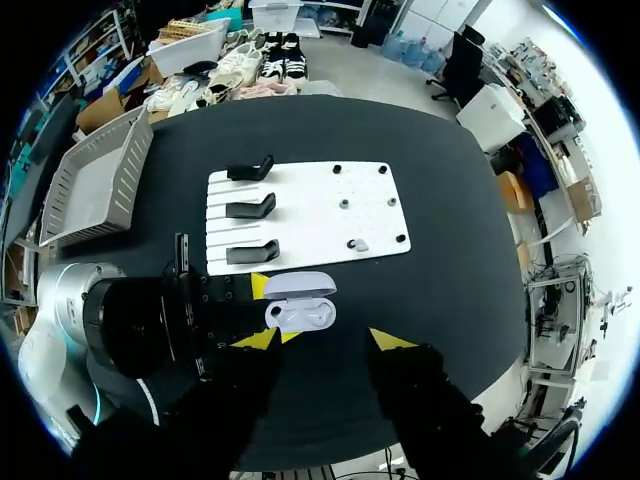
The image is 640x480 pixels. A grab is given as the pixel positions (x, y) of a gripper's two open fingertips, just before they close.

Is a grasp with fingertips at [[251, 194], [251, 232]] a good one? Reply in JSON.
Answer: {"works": true}

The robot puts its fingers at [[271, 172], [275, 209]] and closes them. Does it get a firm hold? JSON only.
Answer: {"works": false, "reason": "finger_hits_object"}

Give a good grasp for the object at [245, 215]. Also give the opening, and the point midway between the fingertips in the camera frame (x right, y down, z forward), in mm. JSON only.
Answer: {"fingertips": [[250, 199], [253, 228]], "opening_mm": 42, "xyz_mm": [-97, -51, 270]}

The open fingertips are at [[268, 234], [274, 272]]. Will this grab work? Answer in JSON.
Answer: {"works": true}

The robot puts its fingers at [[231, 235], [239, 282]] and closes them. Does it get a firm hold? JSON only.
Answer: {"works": true}

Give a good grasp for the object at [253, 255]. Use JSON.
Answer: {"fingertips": [[253, 240], [257, 272]]}

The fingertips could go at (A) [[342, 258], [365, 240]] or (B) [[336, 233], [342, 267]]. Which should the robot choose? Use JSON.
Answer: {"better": "A", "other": "misses"}

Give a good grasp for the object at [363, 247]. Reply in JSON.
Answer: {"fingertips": [[354, 233], [354, 262]]}

